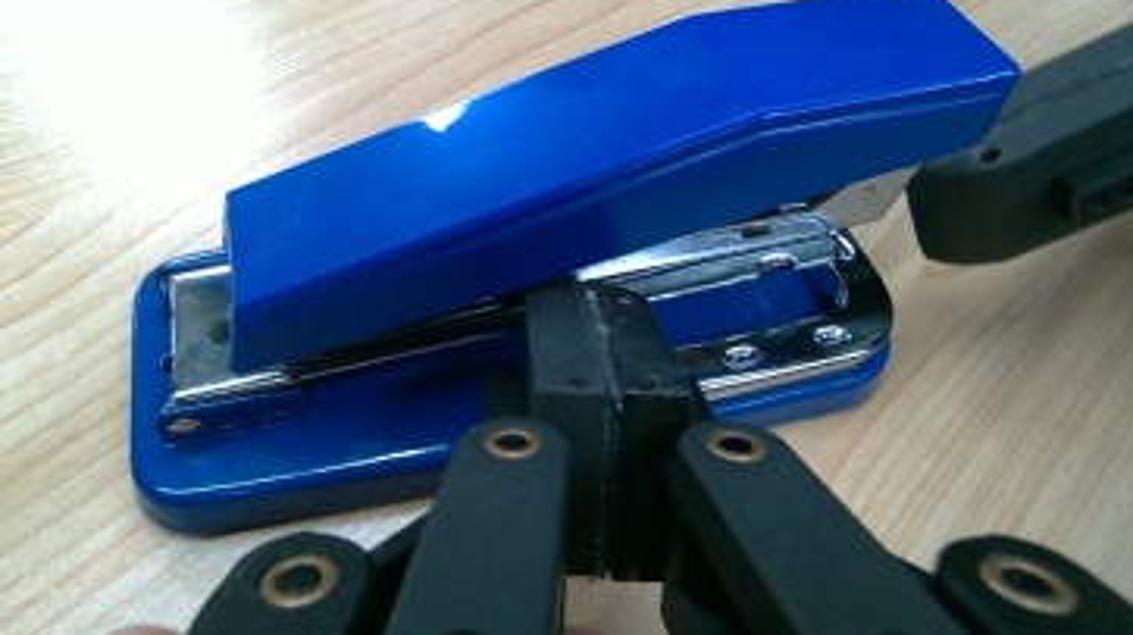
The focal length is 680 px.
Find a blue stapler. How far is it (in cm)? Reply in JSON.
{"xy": [671, 167], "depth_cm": 8.4}
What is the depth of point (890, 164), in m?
0.089
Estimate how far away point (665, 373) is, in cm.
6.8
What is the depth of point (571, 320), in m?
0.081
